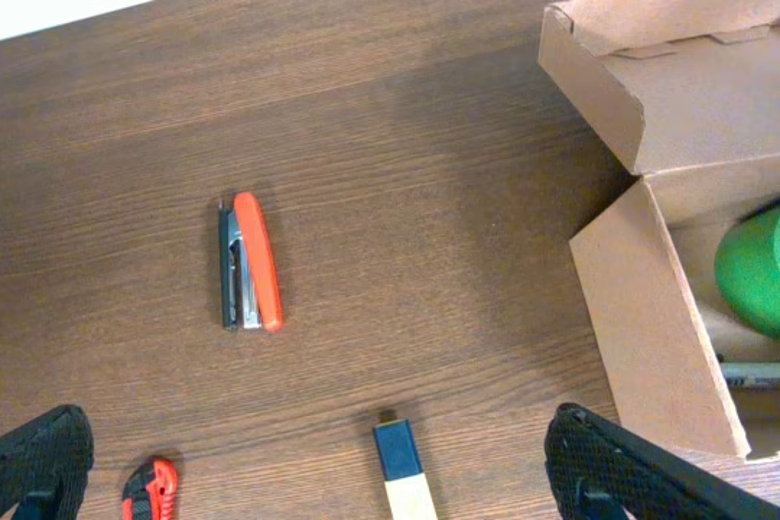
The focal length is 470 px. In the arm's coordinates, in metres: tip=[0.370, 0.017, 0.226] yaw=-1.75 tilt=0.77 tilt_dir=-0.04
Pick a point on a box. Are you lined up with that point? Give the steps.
Box: pixel (663, 65)
Spot straight below the gripper: (369, 415)
Error right in the picture ≈ 0.190 m
Error up in the picture ≈ 0.206 m
Picture right, in the arm's axes = (cos(yaw), sin(yaw)) = (cos(-1.75), sin(-1.75)) = (-0.178, -0.984)
Picture up, in the arm's axes = (-sin(yaw), cos(yaw)) = (0.984, -0.178)
Move = error right · picture right + error up · picture up = 0.190 · (-0.178, -0.984) + 0.206 · (0.984, -0.178) = (0.169, -0.224) m
New position = tip + move = (0.370, 0.017) + (0.169, -0.224) = (0.539, -0.207) m
Distance to move = √(0.169² + (-0.224)²) = 0.281 m
Lined up (within 0.02 m)? 0.281 ≥ 0.02, so no
